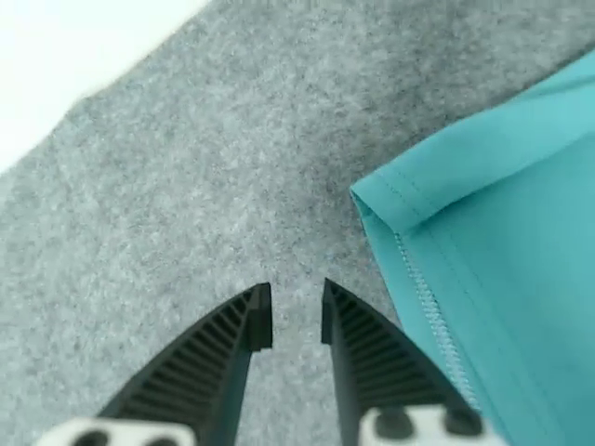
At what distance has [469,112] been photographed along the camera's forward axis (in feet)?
0.61

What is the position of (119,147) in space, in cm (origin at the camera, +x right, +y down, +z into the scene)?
(-10.5, -4.6, 25.0)

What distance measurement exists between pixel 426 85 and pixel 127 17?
16.7cm

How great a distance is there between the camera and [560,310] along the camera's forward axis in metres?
0.16

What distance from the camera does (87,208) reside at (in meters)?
0.25

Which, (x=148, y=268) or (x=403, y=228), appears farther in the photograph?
(x=148, y=268)

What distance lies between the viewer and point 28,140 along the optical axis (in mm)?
276

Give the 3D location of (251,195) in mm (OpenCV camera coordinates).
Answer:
(-23, -15, 216)

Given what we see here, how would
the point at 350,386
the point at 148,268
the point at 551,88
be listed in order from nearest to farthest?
1. the point at 350,386
2. the point at 551,88
3. the point at 148,268

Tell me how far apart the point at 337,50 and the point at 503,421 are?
182mm

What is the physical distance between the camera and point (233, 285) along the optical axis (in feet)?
0.69

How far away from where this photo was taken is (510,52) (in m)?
0.18

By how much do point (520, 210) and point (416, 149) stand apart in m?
0.05

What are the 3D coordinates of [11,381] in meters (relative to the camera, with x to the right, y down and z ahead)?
(-0.172, 0.095, 0.253)

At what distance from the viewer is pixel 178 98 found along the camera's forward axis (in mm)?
241

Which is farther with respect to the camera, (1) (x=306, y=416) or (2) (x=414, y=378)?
(1) (x=306, y=416)

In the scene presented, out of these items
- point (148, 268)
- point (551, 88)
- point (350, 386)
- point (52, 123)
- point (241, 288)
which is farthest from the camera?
point (52, 123)

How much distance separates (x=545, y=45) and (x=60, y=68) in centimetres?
25.1

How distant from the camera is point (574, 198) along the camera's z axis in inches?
6.55

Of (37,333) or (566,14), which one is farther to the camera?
(37,333)

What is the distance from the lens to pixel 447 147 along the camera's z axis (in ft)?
0.57

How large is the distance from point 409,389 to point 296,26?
0.20m

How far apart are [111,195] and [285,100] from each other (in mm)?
117
